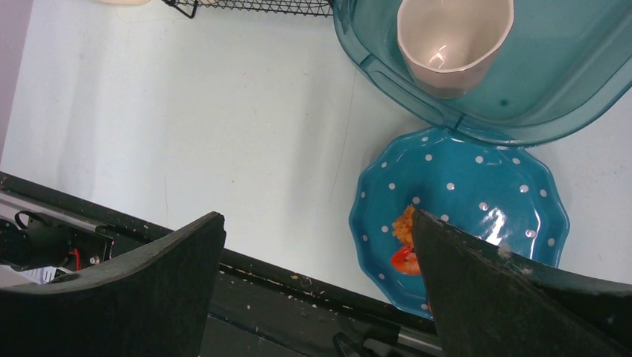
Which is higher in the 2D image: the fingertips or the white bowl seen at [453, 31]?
the white bowl seen at [453, 31]
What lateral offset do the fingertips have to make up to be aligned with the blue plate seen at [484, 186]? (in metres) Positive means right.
0.164
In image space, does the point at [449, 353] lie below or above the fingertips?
below
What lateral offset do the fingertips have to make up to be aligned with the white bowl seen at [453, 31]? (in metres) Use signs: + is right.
0.132
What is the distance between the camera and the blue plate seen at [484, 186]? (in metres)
0.316
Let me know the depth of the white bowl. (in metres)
0.310
